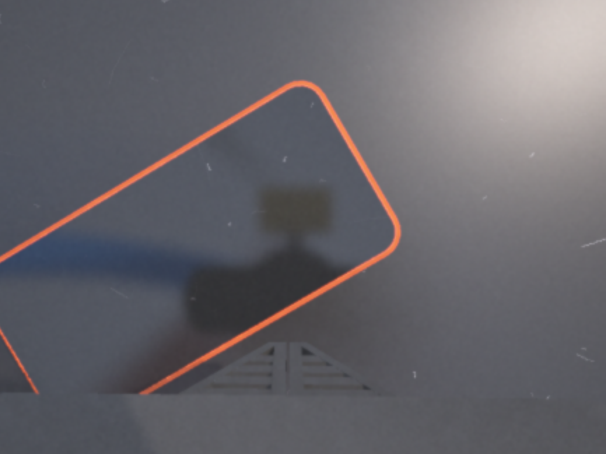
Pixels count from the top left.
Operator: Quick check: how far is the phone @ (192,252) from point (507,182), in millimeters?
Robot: approx 119 mm
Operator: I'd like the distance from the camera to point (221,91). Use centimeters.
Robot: 17.4 cm, roughly.
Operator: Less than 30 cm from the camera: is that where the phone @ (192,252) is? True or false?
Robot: True
